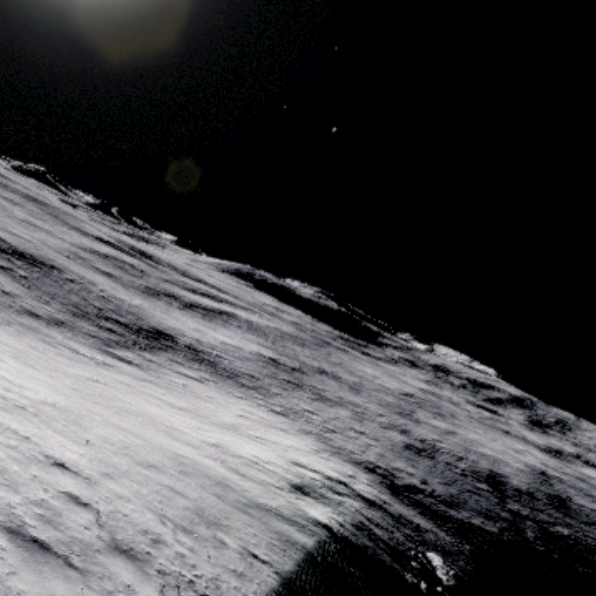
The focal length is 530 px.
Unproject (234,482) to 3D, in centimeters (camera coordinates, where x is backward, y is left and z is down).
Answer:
(-1687, 208, 563)

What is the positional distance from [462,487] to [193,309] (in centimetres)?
3907

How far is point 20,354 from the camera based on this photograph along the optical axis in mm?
19899

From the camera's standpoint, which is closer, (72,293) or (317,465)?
(317,465)

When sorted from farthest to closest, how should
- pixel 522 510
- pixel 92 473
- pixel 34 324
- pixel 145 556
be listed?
pixel 522 510
pixel 34 324
pixel 92 473
pixel 145 556

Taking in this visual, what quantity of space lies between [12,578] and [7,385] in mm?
8512

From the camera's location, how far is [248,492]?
54.8 ft

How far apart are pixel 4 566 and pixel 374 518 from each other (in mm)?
22176

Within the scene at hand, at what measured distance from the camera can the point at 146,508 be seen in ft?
32.3

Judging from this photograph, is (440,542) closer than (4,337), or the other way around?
(4,337)

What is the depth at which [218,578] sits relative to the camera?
910cm

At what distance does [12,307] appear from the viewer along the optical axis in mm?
29357

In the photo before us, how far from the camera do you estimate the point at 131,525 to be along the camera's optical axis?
28.3ft

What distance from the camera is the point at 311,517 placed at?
1850cm

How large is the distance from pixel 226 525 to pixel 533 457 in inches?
3037

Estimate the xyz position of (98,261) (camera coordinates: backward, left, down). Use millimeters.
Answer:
(-68898, 27364, -4924)

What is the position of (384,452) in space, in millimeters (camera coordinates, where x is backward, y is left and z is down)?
(-43429, -6068, 11545)

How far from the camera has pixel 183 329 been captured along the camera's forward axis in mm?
52678

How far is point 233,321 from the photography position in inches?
3002

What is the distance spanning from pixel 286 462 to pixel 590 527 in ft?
130

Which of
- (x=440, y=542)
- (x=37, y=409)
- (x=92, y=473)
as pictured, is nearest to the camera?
(x=92, y=473)

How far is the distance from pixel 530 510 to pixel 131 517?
48061mm

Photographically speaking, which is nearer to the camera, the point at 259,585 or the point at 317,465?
the point at 259,585
